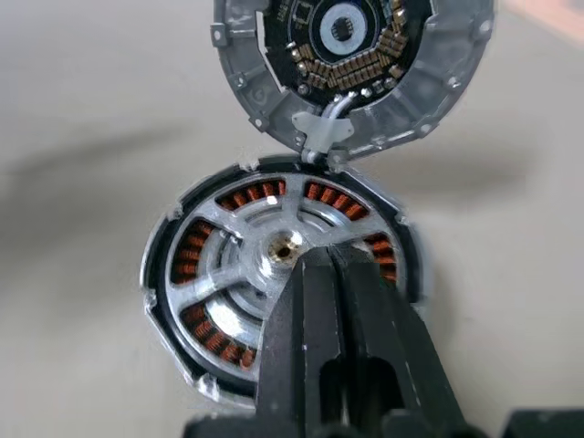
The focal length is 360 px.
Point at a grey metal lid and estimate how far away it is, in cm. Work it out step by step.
Pixel: (381, 111)
Opposite edges: (229, 82), (468, 82)
Span in pixels = 468 - 229 = 239 px
Physical span ≈ 7.8 cm
Distance = focal length * physical span / span in pixels = 360 * 7.8 / 239 = 11.7 cm
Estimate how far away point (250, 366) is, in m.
0.094
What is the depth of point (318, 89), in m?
0.124
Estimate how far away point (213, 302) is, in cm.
10.4
